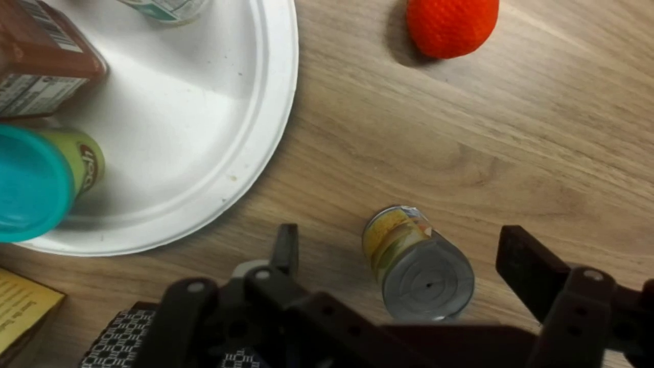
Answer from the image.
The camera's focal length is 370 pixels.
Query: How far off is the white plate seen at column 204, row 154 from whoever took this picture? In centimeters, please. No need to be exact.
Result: 21 centimeters
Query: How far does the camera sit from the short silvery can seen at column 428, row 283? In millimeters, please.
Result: 178 millimeters
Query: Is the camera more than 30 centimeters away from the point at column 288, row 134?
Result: no
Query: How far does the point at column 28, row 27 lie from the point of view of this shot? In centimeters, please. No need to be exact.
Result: 15 centimeters
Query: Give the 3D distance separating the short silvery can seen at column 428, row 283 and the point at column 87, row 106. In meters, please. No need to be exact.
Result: 0.20 meters
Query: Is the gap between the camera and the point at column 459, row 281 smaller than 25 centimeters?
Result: yes
